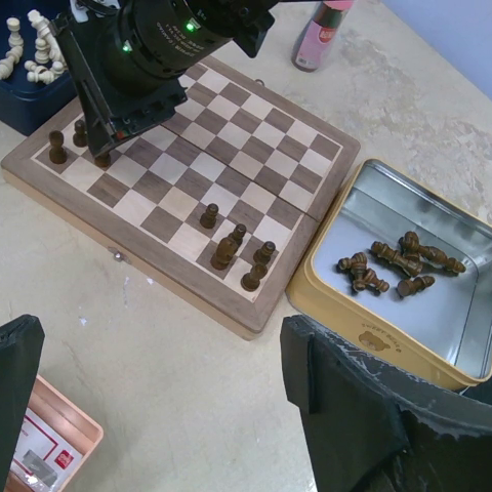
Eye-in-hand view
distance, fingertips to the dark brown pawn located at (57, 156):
31.5 cm
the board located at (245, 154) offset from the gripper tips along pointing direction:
31.8 cm
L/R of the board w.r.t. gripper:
right
